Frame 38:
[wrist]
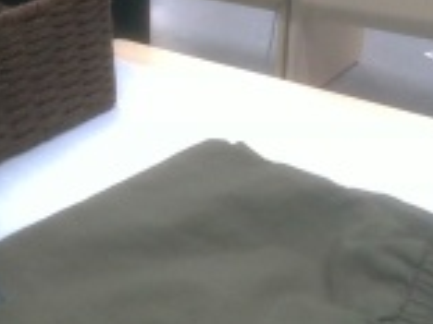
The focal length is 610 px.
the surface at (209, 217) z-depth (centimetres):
38
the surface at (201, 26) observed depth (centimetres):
281
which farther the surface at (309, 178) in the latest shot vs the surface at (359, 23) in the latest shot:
surface at (359, 23) in the latest shot
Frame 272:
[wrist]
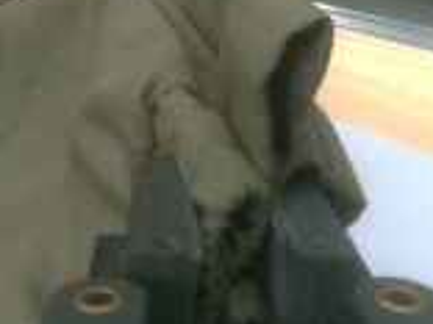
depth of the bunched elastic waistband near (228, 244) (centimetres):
9
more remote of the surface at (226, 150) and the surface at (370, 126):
surface at (370, 126)
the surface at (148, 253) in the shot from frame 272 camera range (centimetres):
8
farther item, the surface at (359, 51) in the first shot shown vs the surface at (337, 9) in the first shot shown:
surface at (359, 51) in the first shot shown
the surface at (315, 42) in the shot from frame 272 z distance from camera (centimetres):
10
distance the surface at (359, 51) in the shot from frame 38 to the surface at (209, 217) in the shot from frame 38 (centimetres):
220
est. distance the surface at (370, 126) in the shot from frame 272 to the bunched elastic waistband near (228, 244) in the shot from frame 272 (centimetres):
35
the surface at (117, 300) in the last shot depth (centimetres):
7
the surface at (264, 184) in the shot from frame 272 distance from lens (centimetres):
9
